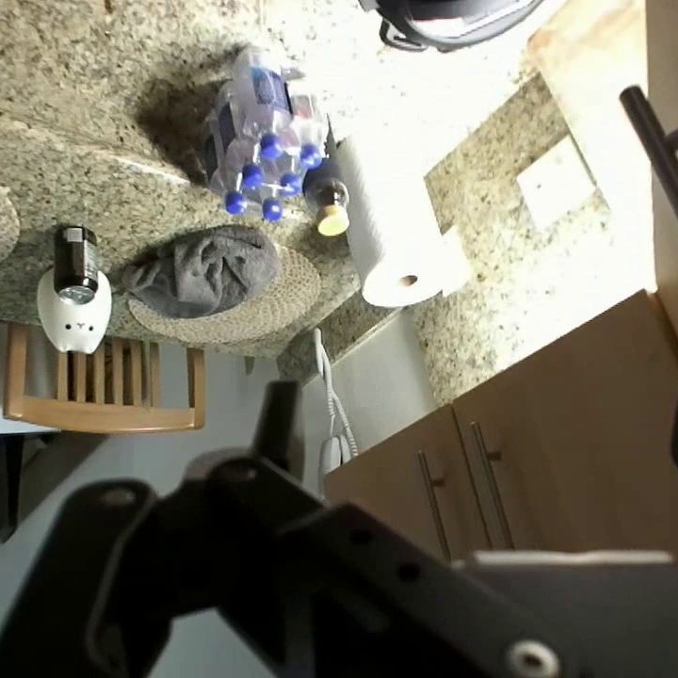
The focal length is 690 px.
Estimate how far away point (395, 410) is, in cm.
138.5
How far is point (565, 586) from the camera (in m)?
0.092
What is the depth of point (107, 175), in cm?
104.7
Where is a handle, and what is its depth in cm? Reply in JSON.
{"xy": [421, 458], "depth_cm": 84.4}
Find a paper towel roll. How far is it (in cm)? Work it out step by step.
Pixel: (395, 243)
Endpoints: (367, 131), (410, 303)
Span in the image = √((410 − 367)² + (303 − 131)²) = 177 px
Real span ≈ 32.0 cm
Distance = focal length × real span ÷ span in the image = 690 × 32.0 ÷ 177 = 124.7 cm
